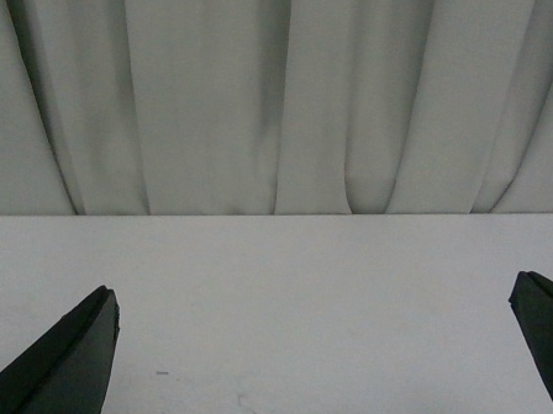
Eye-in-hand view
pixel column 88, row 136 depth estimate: 49 centimetres.
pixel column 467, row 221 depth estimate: 58 centimetres.
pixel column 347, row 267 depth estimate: 51 centimetres.
